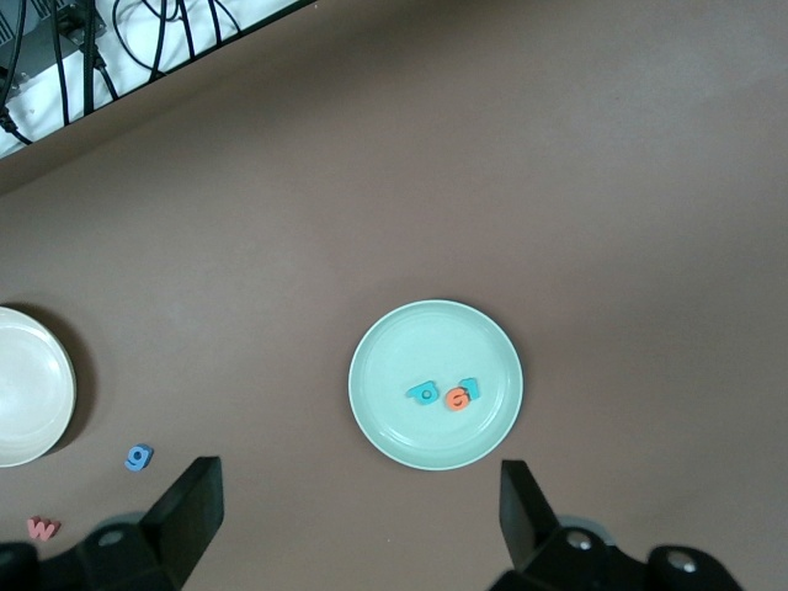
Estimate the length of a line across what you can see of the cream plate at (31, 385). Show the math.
Actual size ≈ 17.0 cm
Edges: (38, 321), (38, 457)
Size in pixels = 457 - 321 = 136 px
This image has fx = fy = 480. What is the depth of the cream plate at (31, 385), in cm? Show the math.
Depth = focal length * actual size / size in pixels = 480 * 17.0 / 136 = 60.0 cm
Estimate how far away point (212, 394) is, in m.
0.586
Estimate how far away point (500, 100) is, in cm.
54.4
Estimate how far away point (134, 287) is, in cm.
58.1
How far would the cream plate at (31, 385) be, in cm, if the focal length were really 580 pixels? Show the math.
Depth = focal length * actual size / size in pixels = 580 * 17.0 / 136 = 72.5 cm
